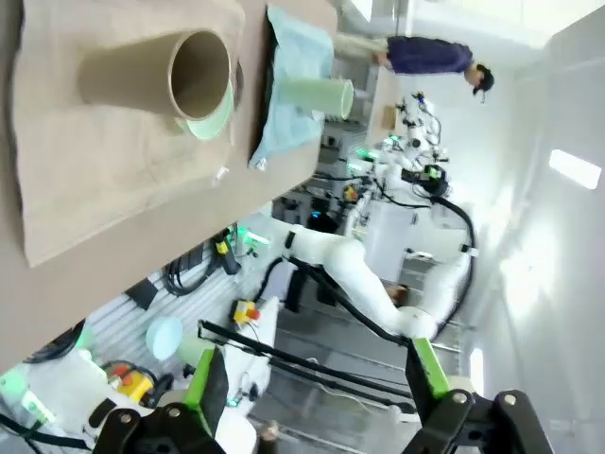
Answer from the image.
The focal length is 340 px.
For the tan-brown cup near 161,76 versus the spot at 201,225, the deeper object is the spot at 201,225.
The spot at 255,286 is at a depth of 136.6 centimeters.
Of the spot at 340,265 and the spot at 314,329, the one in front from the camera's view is the spot at 340,265.
